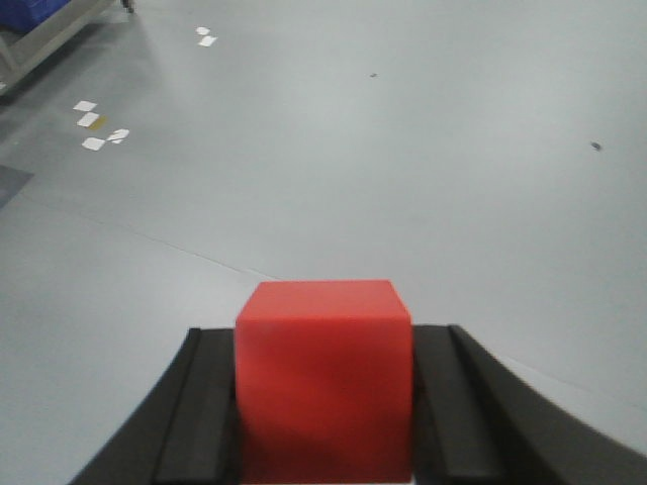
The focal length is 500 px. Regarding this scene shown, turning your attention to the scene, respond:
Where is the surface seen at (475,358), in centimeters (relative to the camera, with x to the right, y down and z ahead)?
(2.8, 2.4, 9.2)

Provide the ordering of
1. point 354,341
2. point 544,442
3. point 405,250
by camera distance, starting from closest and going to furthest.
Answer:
point 544,442
point 354,341
point 405,250

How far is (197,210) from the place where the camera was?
1421 millimetres

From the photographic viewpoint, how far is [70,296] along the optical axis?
4.133ft

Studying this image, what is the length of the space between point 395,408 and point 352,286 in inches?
1.04

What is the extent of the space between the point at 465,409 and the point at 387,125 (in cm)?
155.1

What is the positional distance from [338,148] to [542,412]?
1491 millimetres

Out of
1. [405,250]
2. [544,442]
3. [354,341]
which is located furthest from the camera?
[405,250]

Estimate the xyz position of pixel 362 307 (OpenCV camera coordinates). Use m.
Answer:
(0.007, 0.015, 0.094)

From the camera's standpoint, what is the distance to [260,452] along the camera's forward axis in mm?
95

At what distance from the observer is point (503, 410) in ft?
0.251

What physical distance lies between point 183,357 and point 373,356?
0.125ft

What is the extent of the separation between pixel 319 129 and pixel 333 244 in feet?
1.602

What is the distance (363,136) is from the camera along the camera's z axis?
61.44 inches

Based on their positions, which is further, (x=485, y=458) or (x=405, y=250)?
(x=405, y=250)

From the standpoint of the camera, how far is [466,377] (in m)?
0.092

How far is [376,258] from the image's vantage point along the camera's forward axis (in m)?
1.238

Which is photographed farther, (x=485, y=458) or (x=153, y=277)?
(x=153, y=277)

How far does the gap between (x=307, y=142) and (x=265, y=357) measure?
1511mm

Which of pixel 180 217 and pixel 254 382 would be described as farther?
pixel 180 217

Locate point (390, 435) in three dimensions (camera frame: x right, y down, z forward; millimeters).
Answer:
(13, 40, 95)

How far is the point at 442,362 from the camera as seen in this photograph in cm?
9.6

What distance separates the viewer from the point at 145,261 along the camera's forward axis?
4.325 feet
